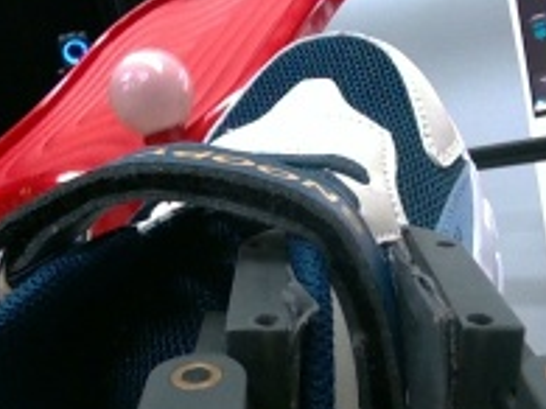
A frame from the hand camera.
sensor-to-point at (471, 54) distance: 63 inches
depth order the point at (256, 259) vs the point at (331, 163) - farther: the point at (331, 163)
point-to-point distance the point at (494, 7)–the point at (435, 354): 65 inches
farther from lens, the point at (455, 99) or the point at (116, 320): the point at (455, 99)
